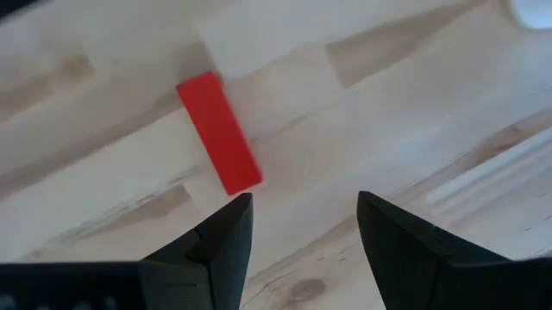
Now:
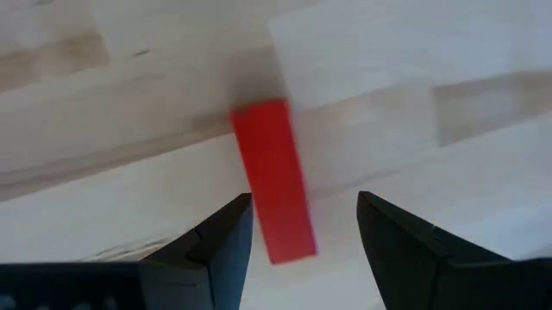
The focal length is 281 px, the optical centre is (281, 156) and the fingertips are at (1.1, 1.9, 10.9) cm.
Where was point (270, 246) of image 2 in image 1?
[224, 182]
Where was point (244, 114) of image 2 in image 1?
[185, 86]
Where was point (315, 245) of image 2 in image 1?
[260, 177]
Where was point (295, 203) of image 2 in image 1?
[239, 150]
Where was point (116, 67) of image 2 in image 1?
[100, 74]
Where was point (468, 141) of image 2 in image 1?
[363, 82]
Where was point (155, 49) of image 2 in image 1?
[125, 56]
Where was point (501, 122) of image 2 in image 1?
[385, 63]
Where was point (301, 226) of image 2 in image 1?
[247, 165]
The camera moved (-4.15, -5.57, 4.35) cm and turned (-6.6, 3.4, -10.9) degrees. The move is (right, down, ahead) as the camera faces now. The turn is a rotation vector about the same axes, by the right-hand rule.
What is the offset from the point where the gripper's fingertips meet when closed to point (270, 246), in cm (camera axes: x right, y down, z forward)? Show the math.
Same point in image 1: (224, 182)
Lens distortion: small
With the camera's turn undone = (224, 182) rotated by (6.6, -3.4, 10.9) degrees = (206, 137)
Parallax in y = 137 − 246 = -109 px
Pixels from centre = 137 − 156 = -19 px
Depth = (focal length × move down − pixels from centre × move ahead) / parallax = (281 × (-5.57) − (-19) × 4.35) / (-109) = (-1565.17 − (-82.65)) / (-109) = -1482.52 / (-109) = 13.6 cm
Right of the camera = (x − centre x) × depth / focal length = (270 − 281) × 13.6 / 281 = -0.5 cm
Down from the camera = (y − centre y) × depth / focal length = (246 − 156) × 13.6 / 281 = 4.4 cm
Offset = (right, down, depth) − fingertips = (-0.5, 4.4, 13.6) − (1.1, 1.9, 10.9) = (-1.6, 2.5, 2.7) cm
Between the fingers? no
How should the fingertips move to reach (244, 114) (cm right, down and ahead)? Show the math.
Same point in image 1: (185, 86)
Lens distortion: small
With the camera's turn undone = (185, 86) rotated by (6.6, -3.4, 10.9) degrees = (181, 29)
Parallax in y = 29 − 114 = -85 px
Pixels from centre = 29 − 156 = -127 px
Depth = (focal length × move down − pixels from centre × move ahead) / parallax = (281 × (-5.57) − (-127) × 4.35) / (-85) = (-1565.17 − (-552.45)) / (-85) = -1012.72 / (-85) = 11.9 cm
Right of the camera = (x − centre x) × depth / focal length = (244 − 281) × 11.9 / 281 = -1.6 cm
Down from the camera = (y − centre y) × depth / focal length = (114 − 156) × 11.9 / 281 = -1.8 cm
Offset = (right, down, depth) − fingertips = (-1.6, -1.8, 11.9) − (1.1, 1.9, 10.9) = (-2.7, -3.7, 1.0) cm
Between the fingers? no
